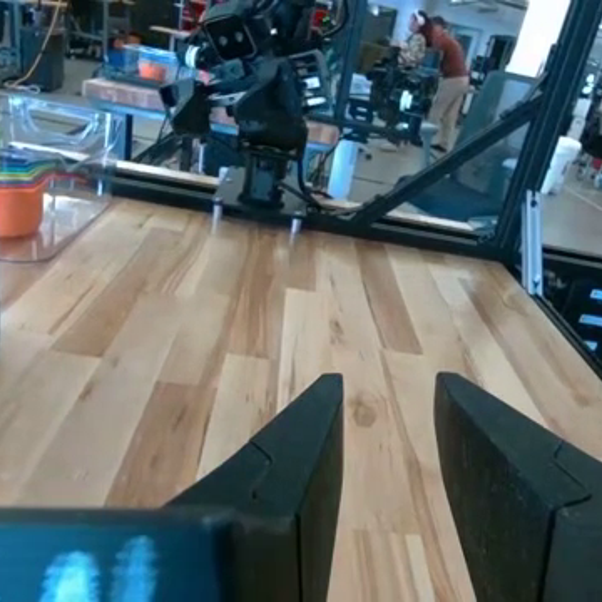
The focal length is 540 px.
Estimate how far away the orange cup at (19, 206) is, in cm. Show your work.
Physical size ≈ 5.1 cm
Opposite edges: (18, 187), (23, 237)
Size in pixels = √((23 - 18)² + (237 - 187)²) = 50 px
Depth = focal length · physical size / size in pixels = 540 · 5.1 / 50 = 55.1 cm
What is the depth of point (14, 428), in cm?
32.2
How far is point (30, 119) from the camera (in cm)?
64.9
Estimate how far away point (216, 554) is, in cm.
3.5
